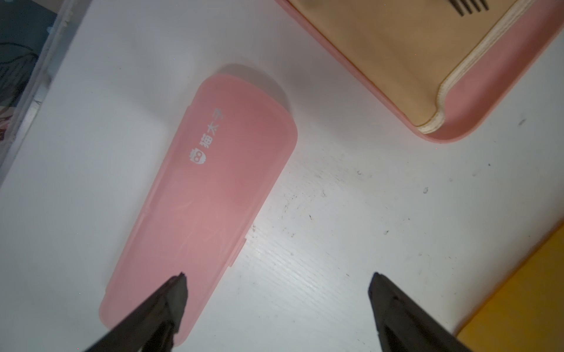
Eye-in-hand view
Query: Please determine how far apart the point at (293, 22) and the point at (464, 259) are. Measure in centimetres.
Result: They're about 25.3 centimetres apart.
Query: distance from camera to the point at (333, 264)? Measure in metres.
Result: 0.183 metres or so.
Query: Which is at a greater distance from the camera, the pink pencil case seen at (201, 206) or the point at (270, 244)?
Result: It's the point at (270, 244).
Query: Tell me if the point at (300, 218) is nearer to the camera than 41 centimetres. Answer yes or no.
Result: yes
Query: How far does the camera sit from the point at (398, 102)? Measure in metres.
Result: I'd estimate 0.133 metres.
